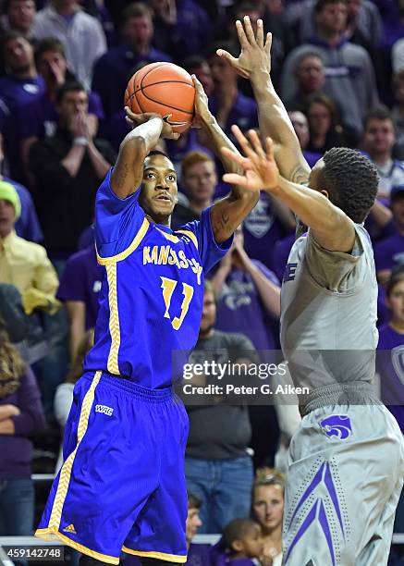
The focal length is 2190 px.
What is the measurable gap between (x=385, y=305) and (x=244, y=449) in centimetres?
255

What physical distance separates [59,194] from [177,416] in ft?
27.6

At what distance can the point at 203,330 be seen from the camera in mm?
15312

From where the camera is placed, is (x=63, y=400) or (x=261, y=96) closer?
(x=261, y=96)

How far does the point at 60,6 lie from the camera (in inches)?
923

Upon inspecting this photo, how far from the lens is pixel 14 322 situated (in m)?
15.6

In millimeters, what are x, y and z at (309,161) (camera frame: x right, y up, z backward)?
(950, 1076, -19406)

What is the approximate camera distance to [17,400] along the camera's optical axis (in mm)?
14641

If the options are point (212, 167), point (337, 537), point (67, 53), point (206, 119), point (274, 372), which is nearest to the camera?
point (337, 537)

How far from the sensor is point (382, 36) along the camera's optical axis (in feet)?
85.8

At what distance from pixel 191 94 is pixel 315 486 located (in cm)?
285

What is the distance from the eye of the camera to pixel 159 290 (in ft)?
35.3

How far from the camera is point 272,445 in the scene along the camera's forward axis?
1577cm

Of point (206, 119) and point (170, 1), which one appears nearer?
point (206, 119)

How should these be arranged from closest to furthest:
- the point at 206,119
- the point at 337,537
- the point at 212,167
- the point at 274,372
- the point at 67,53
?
the point at 337,537, the point at 206,119, the point at 274,372, the point at 212,167, the point at 67,53

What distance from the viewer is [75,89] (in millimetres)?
19297

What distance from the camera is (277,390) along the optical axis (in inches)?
572

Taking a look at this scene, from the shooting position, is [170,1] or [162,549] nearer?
[162,549]

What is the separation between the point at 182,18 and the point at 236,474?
11089mm

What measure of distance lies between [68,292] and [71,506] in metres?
6.39

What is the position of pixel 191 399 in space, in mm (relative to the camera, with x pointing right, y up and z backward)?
(-67, -774, -14508)

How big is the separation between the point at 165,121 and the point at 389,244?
724cm

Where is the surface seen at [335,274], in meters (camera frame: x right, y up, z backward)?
(0.59, 0.04, -9.66)
